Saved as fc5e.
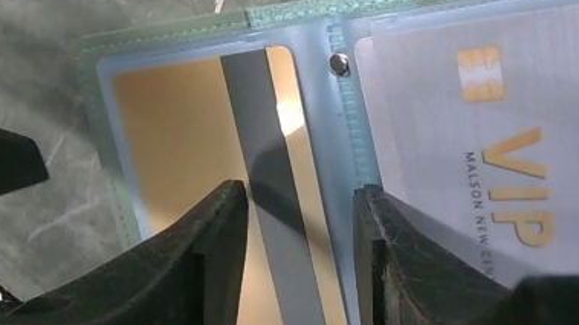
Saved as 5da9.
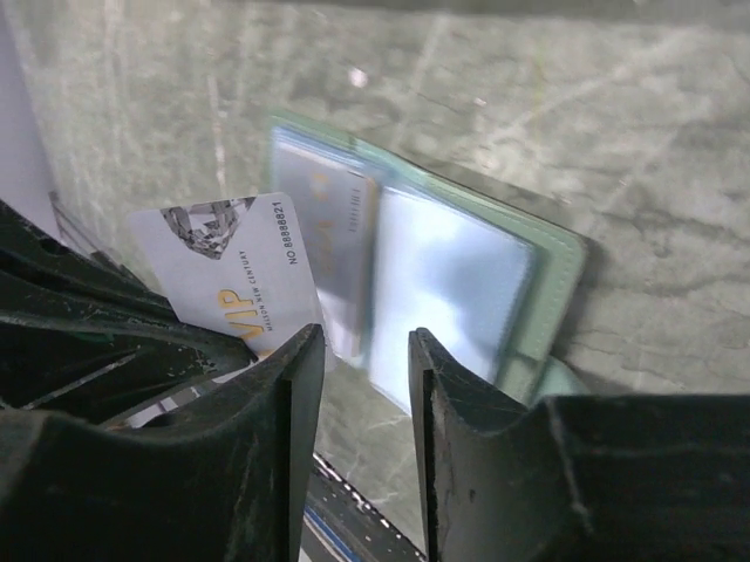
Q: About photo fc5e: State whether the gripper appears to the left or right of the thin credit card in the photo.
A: left
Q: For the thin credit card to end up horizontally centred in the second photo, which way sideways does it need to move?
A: right
